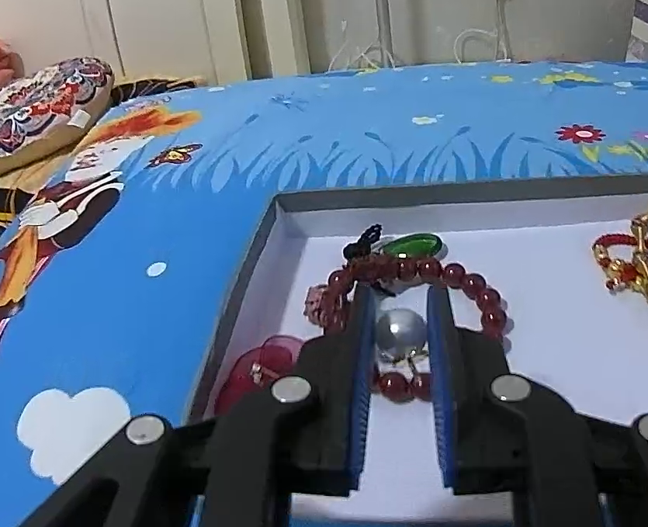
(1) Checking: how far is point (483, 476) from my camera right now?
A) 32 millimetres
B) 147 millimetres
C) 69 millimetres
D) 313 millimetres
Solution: C
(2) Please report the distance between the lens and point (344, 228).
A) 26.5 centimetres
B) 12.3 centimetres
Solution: A
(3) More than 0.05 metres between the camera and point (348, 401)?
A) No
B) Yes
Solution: B
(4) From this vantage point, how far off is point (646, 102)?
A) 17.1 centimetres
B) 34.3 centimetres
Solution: B
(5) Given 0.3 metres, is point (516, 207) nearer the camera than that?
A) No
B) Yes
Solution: B
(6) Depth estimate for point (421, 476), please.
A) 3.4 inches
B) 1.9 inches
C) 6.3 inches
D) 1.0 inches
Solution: C
